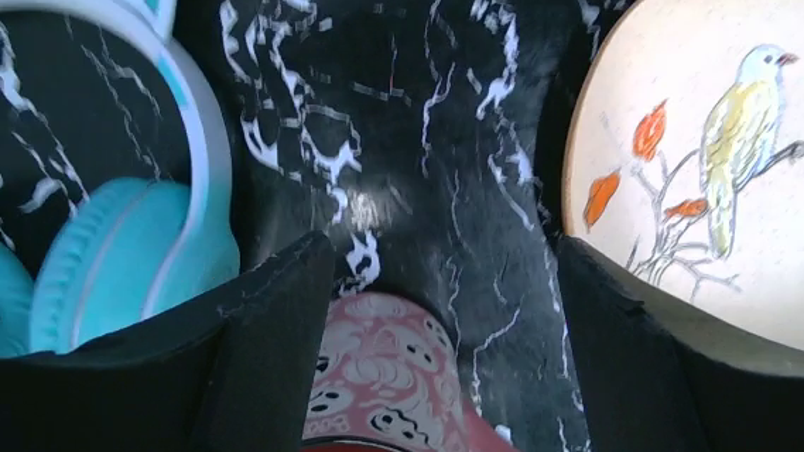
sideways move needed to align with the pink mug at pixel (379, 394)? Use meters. left: 0.024
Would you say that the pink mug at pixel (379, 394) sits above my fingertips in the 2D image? nope
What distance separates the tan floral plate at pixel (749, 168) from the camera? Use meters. 0.272
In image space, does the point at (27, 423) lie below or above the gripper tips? below
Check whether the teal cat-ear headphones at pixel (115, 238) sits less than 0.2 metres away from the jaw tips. yep
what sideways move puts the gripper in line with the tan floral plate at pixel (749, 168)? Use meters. right: 0.148
